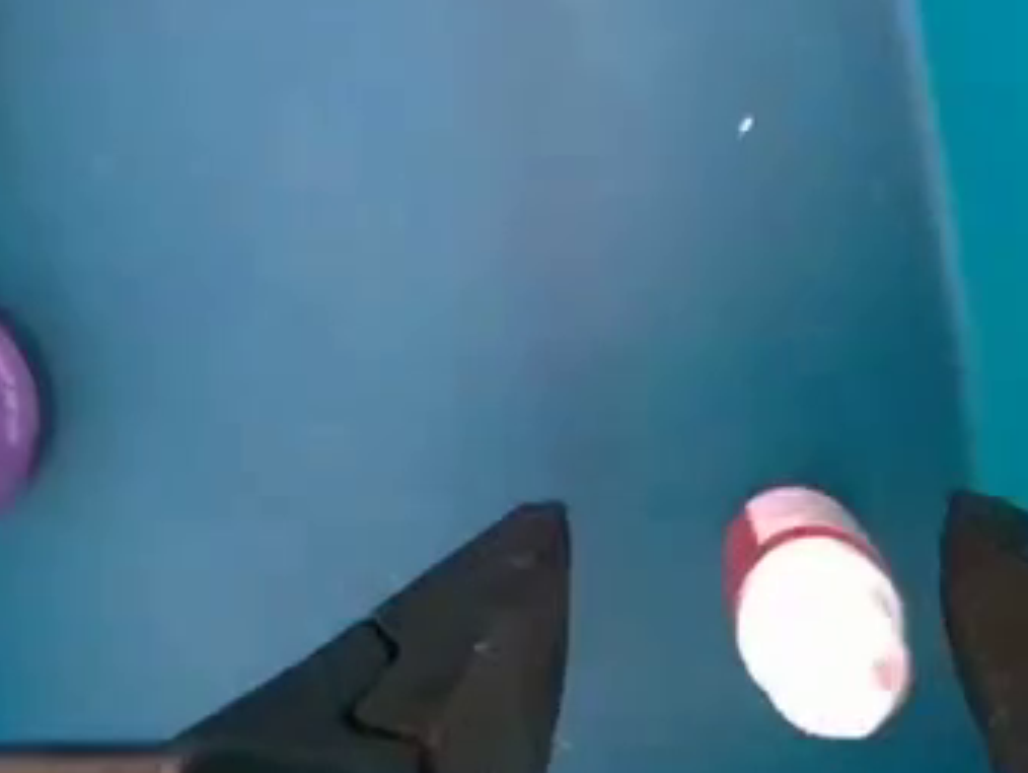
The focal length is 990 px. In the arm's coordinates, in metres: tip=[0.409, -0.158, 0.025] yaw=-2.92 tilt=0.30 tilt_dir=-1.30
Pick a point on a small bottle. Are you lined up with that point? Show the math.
Small bottle: at (813, 594)
Spot straight below the gripper: (732, 474)
Offset right in the picture ≈ 0.006 m
Offset up in the picture ≈ -0.005 m
Picture right, in the arm's axes = (cos(yaw), sin(yaw)) = (cos(-2.92), sin(-2.92)) = (-0.976, -0.220)
Picture up, in the arm's axes = (-sin(yaw), cos(yaw)) = (0.220, -0.976)
Move = offset right × picture right + offset up × picture up = 0.006 × (-0.976, -0.220) + (-0.005) × (0.220, -0.976) = (-0.007, 0.004) m
Goal = tip + move = (0.409, -0.158) + (-0.007, 0.004) = (0.402, -0.154) m
Distance to move = √((-0.007)² + 0.004²) = 0.008 m
Lined up (within 0.02 m)? 0.008 < 0.02, so yes
